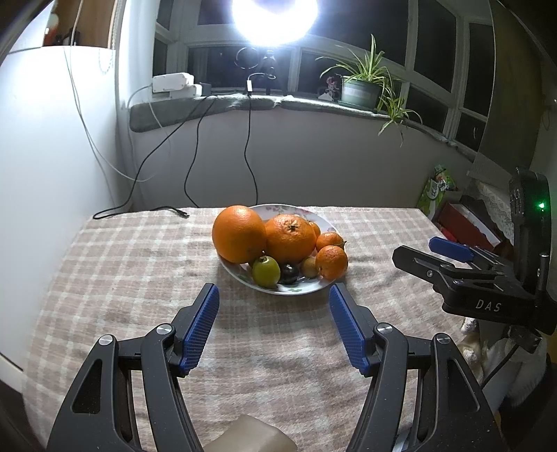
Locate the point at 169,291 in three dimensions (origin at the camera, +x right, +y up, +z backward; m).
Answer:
(-0.137, -0.078, -0.248)

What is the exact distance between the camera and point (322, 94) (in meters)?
1.045

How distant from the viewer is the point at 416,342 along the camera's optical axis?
0.205 ft

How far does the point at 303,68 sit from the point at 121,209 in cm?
125.5

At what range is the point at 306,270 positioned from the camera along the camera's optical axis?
0.852 ft

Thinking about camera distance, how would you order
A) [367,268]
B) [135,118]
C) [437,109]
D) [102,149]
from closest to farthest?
[367,268]
[102,149]
[135,118]
[437,109]

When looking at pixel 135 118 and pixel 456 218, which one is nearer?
pixel 135 118

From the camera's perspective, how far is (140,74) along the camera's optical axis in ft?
1.611

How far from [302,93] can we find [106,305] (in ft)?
4.632

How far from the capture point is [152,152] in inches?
20.78

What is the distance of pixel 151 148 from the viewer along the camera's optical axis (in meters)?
0.524

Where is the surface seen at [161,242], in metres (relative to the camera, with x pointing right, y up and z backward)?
(-0.184, -0.018, -0.314)

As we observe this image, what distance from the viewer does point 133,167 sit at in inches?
21.49

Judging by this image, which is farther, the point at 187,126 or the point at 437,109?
the point at 437,109

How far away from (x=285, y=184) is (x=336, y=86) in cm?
91.6

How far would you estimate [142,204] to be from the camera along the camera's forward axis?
626 mm

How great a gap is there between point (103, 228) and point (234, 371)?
13.95 inches

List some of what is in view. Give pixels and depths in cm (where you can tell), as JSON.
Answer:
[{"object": "dark fruit", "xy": [289, 273], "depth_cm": 25.1}, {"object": "green packet", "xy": [435, 187], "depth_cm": 74.6}, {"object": "floral plate", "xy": [299, 211]}, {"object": "green fruit", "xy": [266, 271], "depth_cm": 23.0}]
